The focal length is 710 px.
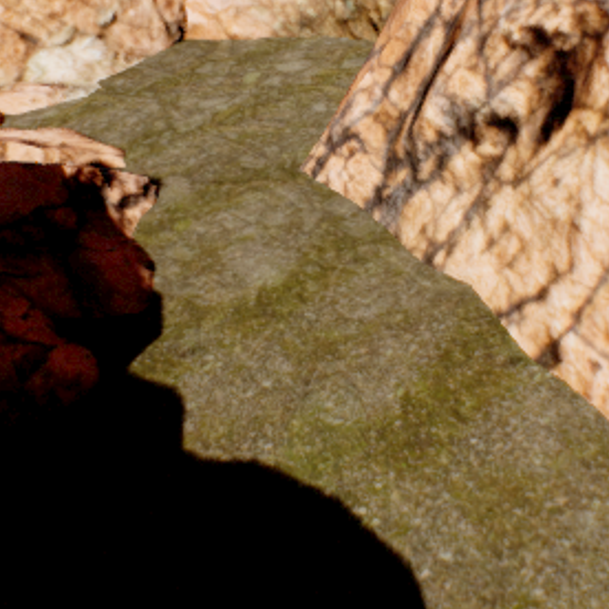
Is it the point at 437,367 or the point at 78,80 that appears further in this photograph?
the point at 78,80

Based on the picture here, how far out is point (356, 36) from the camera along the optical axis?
19120 mm

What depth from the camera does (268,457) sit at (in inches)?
338

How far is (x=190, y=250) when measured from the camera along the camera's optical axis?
1191 cm

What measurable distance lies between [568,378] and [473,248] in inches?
89.2

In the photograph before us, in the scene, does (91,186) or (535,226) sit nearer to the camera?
(535,226)

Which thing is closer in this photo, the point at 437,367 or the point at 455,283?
the point at 437,367

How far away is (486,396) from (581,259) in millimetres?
2048

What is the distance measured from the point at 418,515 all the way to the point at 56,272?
6.58m

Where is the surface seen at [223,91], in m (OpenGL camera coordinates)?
(-2.05, 5.41, -17.22)

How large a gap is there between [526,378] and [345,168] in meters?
5.36

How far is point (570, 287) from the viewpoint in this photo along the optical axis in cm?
898

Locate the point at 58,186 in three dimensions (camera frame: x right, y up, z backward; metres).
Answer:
(-4.18, 2.04, -11.86)

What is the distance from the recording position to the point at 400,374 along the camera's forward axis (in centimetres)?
942

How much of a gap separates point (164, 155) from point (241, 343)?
623cm

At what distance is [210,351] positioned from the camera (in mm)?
10005

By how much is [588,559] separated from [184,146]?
11.0 metres

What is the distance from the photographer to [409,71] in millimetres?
11432

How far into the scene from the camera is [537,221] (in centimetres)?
920

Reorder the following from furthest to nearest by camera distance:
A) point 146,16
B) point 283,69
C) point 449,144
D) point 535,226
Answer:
point 146,16 → point 283,69 → point 449,144 → point 535,226

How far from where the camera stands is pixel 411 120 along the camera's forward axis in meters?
11.0

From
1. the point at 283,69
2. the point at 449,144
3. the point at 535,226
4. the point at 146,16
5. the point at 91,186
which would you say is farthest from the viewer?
the point at 146,16

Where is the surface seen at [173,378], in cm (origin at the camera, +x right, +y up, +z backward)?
(-173, -90, -963)
